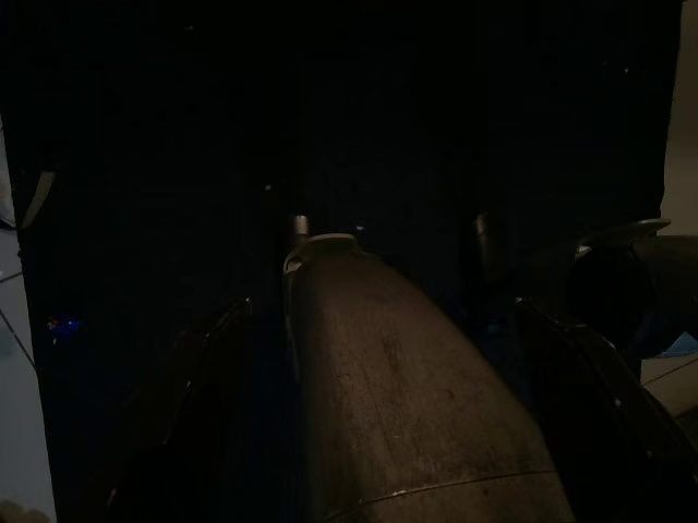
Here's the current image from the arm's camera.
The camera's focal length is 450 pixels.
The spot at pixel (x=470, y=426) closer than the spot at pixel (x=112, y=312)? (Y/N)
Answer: Y
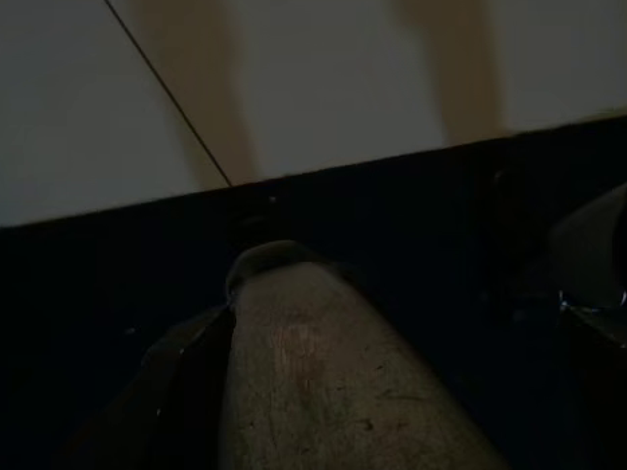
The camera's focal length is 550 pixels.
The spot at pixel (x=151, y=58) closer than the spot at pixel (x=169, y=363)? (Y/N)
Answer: N
